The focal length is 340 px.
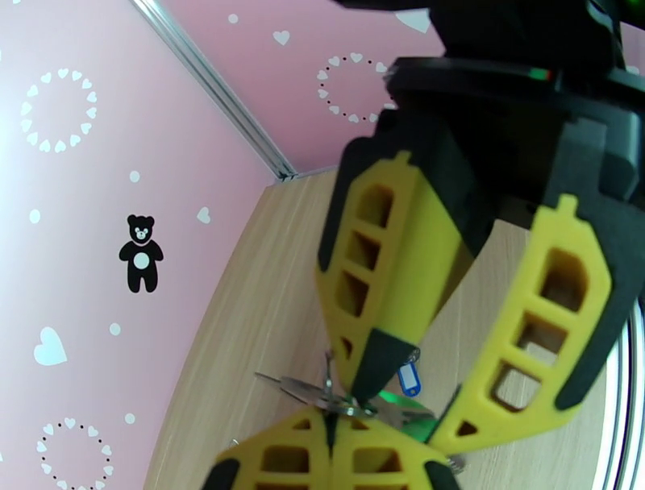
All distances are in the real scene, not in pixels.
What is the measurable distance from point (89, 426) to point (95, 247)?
0.332 m

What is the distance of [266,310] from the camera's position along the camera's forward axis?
576 mm

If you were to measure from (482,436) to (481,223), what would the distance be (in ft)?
0.220

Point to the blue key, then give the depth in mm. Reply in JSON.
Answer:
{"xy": [409, 377], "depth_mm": 373}

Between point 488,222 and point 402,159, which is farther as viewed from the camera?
point 488,222

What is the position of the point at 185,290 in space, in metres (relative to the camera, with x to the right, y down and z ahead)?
(-0.297, 0.077, 0.640)

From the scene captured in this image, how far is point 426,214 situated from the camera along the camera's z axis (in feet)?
0.260

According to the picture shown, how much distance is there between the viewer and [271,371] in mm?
491

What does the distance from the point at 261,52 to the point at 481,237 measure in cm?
67.2

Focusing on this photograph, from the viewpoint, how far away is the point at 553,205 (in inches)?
2.18

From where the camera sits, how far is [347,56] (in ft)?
1.853

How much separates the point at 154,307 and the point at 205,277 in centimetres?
14.0

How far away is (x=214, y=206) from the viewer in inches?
28.10

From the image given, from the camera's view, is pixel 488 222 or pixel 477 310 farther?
pixel 477 310

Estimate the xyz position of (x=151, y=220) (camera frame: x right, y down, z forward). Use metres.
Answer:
(-0.351, -0.063, 0.586)

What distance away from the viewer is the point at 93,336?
0.465 meters

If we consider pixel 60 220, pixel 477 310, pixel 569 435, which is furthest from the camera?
pixel 60 220

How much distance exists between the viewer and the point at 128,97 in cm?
52.9

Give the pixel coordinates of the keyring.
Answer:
(318, 395)
